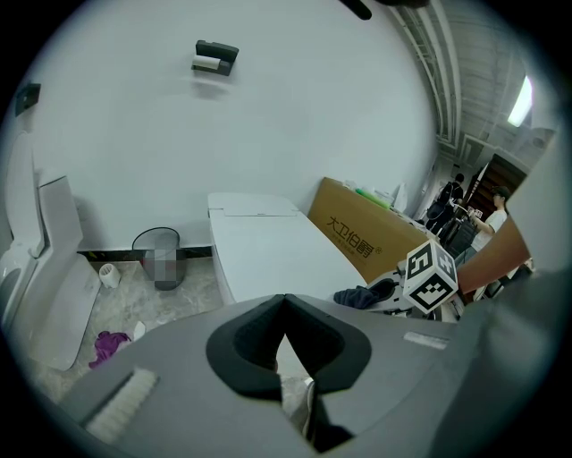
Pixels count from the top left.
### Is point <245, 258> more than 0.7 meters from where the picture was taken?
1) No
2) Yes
1

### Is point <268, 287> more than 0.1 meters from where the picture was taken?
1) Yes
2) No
1

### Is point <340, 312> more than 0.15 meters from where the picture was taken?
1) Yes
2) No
2

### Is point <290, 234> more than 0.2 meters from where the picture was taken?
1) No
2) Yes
2

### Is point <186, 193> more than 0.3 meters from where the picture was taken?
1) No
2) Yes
2

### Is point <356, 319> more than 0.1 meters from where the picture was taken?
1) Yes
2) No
2

